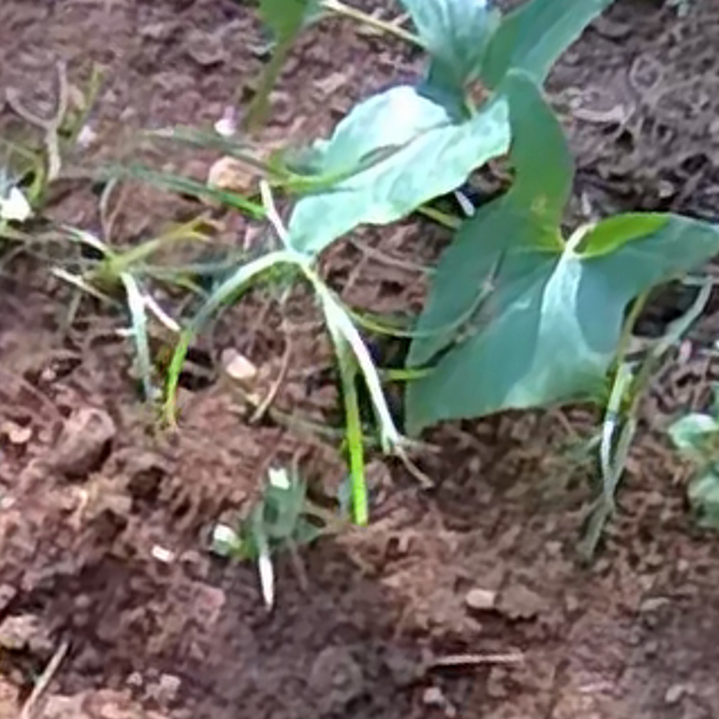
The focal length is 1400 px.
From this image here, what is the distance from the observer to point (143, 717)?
393mm

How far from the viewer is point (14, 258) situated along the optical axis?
483 mm

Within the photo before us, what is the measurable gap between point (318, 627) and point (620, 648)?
0.083 m

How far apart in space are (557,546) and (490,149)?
0.381 feet

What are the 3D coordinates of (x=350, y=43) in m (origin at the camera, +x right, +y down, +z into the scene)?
(-0.003, -0.120, 0.528)

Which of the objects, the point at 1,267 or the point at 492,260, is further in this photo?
the point at 1,267

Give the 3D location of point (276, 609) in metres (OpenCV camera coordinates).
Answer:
(-0.023, 0.069, 0.392)

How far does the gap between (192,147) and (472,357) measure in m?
0.186

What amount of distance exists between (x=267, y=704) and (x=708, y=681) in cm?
11.9

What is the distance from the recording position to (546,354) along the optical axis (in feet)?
1.162

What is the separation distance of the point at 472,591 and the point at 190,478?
3.50 inches

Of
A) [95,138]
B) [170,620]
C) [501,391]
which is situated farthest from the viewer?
[95,138]

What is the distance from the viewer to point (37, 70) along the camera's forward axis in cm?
53.6

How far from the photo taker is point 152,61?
1.765 feet

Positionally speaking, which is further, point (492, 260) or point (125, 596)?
point (125, 596)

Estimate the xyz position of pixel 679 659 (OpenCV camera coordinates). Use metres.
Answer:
(0.087, 0.082, 0.385)

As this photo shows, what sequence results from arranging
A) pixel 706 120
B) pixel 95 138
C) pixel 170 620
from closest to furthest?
pixel 170 620, pixel 706 120, pixel 95 138

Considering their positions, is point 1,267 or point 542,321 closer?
point 542,321

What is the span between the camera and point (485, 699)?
1.260ft

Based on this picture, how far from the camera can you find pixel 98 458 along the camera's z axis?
0.429 meters

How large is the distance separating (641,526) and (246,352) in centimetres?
13.9

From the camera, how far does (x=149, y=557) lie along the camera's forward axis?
1.339 feet

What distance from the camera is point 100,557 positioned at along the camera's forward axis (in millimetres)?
411
